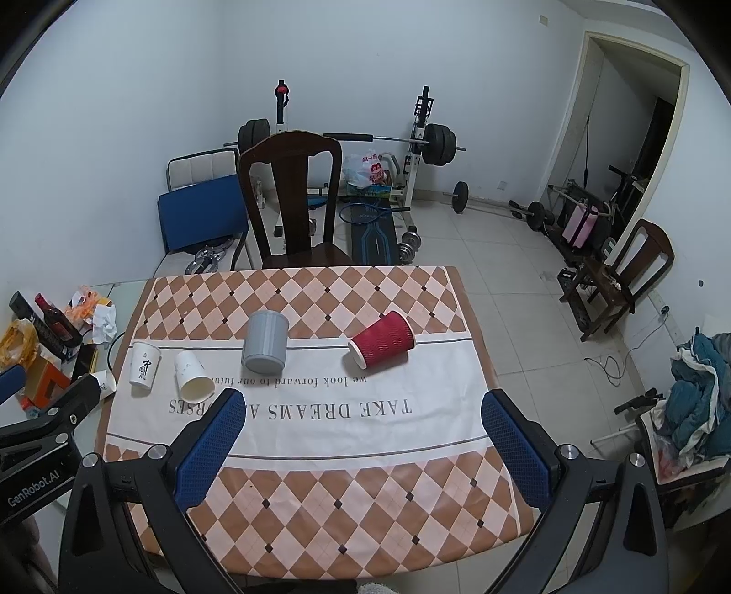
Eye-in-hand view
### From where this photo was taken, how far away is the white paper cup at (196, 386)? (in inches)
17.8 in

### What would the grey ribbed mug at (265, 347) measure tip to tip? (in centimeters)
12.2 cm

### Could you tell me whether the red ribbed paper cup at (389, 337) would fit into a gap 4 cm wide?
no

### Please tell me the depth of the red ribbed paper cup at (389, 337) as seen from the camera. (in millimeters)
518 mm

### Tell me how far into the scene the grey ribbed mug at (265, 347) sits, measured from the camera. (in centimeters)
47.5 cm

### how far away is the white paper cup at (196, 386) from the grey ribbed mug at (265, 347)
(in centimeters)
16.3 cm

